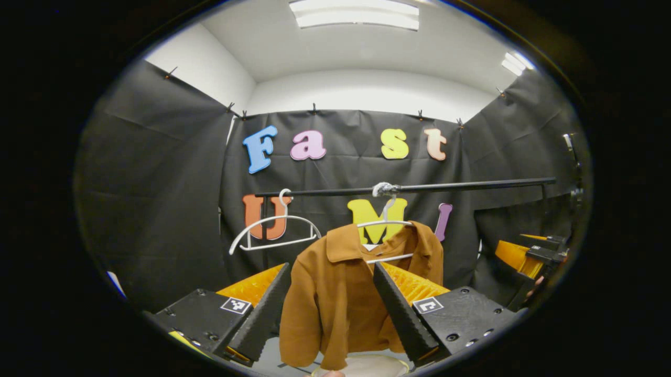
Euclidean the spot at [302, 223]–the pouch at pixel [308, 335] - Not in the image.
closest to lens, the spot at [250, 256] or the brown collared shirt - The brown collared shirt.
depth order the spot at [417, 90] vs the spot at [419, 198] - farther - The spot at [417, 90].
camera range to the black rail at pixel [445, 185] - 25.3 cm.
